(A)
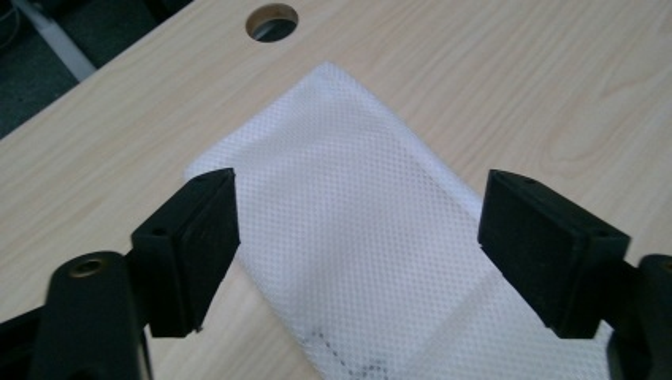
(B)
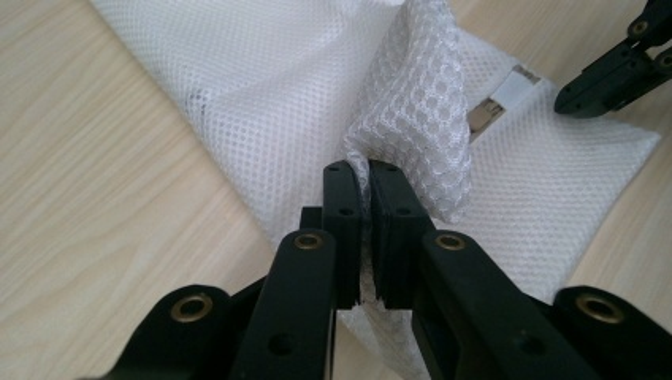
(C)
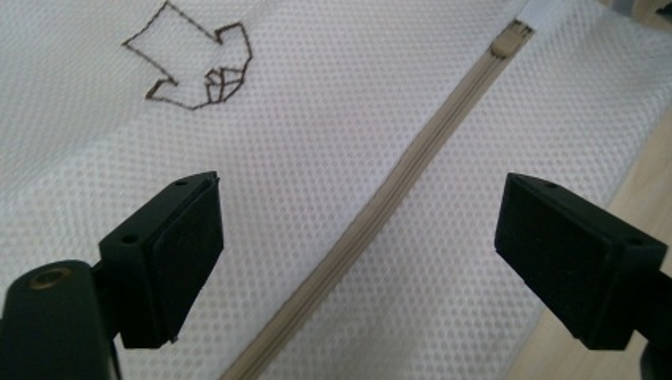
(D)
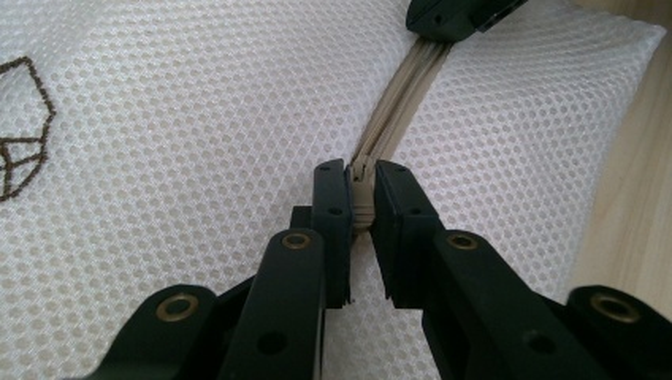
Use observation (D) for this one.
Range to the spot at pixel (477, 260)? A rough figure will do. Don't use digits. six centimetres
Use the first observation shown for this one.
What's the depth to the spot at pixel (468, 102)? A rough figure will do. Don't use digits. twenty-seven centimetres
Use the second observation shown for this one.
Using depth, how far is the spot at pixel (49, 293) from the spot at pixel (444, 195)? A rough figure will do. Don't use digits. nineteen centimetres
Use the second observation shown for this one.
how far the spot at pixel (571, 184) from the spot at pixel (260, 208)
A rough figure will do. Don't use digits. sixteen centimetres
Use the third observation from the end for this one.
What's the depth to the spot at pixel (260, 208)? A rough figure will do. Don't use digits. seventeen centimetres
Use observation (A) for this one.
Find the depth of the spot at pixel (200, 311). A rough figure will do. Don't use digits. eight centimetres
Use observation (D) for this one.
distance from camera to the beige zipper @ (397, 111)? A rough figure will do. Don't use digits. thirteen centimetres
